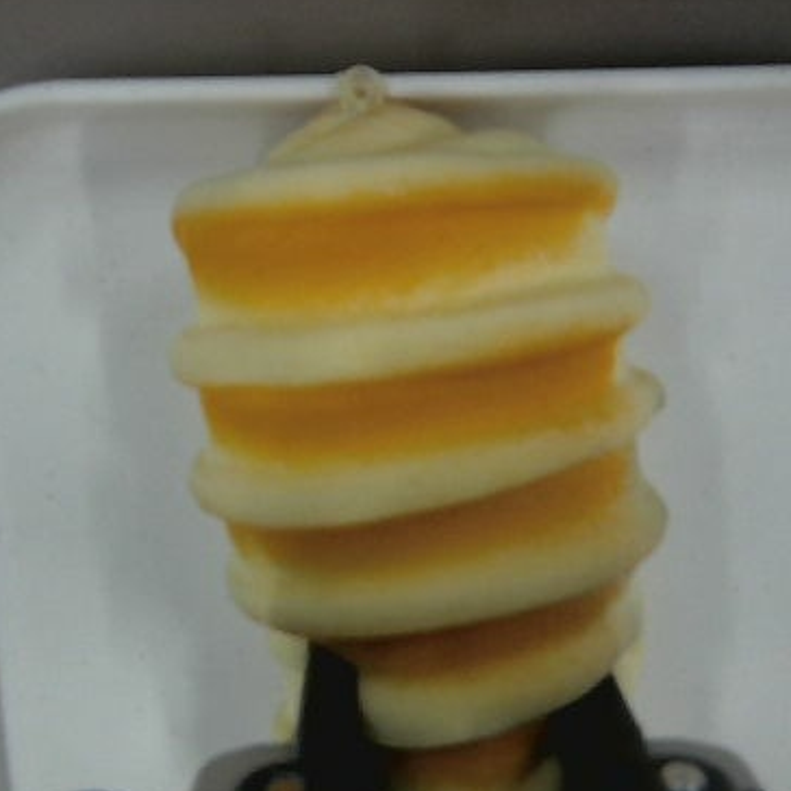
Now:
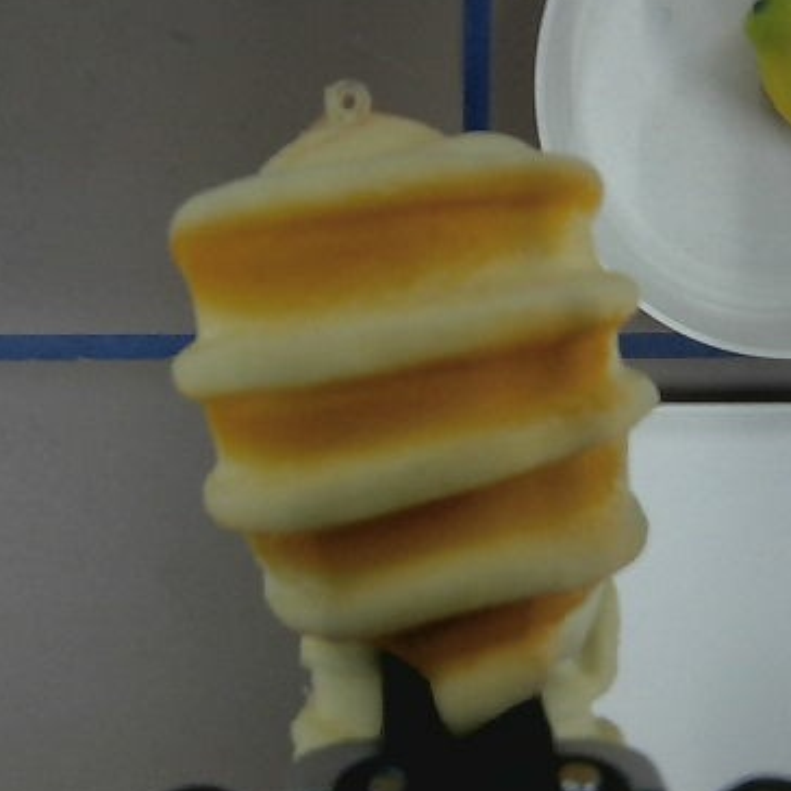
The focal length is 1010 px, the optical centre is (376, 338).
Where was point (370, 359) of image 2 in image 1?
moved
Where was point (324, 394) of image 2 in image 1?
moved
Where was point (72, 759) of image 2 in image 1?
out of view
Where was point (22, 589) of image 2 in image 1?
out of view
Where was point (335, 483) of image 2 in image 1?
moved
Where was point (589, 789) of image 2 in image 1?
on the gripper
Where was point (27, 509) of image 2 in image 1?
out of view
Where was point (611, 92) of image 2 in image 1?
out of view
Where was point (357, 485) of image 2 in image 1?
moved
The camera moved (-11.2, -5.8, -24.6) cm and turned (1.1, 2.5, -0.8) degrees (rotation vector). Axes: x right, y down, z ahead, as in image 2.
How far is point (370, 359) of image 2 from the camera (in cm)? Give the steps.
In image 1: it moved, so can't triangulate
Depth ≈ 12.1 cm
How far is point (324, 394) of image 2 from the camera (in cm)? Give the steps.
In image 1: it moved, so can't triangulate
Depth ≈ 12.4 cm
